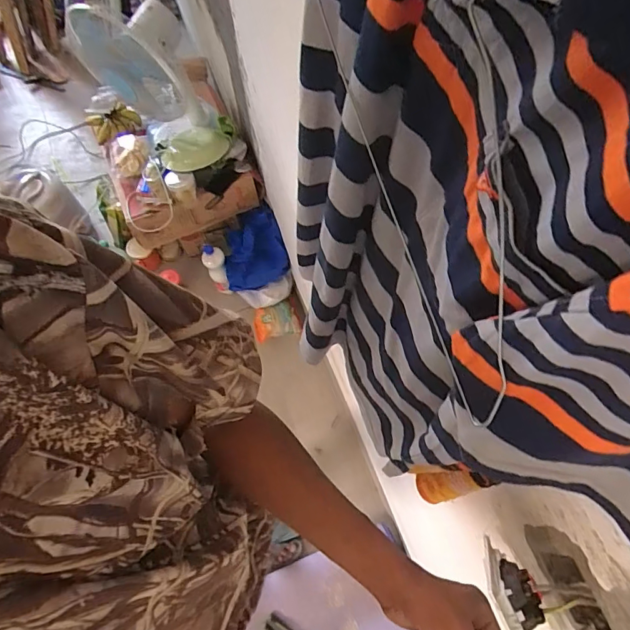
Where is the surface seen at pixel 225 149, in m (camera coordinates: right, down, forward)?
(-0.267, -0.490, 1.346)

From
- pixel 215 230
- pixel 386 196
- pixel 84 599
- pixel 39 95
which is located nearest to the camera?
pixel 84 599

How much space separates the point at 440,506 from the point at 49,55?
246.5 centimetres

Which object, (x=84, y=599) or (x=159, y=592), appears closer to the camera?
(x=84, y=599)

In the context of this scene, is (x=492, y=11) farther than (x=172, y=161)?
No

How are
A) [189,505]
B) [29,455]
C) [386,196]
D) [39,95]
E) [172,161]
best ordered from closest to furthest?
[29,455]
[189,505]
[386,196]
[172,161]
[39,95]

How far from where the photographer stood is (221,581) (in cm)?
40.5

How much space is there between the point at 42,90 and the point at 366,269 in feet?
7.453

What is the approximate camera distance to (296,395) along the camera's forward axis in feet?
4.922

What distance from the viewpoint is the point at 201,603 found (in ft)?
1.255

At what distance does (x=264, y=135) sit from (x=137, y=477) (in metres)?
1.273

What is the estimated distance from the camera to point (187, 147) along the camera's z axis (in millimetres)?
1295

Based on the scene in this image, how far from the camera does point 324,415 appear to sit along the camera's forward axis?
1.465 metres

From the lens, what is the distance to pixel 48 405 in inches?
7.46

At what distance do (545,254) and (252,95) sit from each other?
1.192 metres

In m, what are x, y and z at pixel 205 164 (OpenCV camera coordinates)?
(-0.321, -0.438, 1.319)

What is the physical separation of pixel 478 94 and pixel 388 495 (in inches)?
41.93

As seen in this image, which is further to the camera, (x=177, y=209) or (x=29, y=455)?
(x=177, y=209)

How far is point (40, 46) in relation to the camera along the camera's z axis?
208.4 centimetres

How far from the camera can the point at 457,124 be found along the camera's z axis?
263 mm

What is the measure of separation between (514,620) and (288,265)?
1.284m

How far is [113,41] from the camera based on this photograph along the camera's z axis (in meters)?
1.076

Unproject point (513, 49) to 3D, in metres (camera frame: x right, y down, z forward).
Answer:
(0.088, -0.118, 0.206)
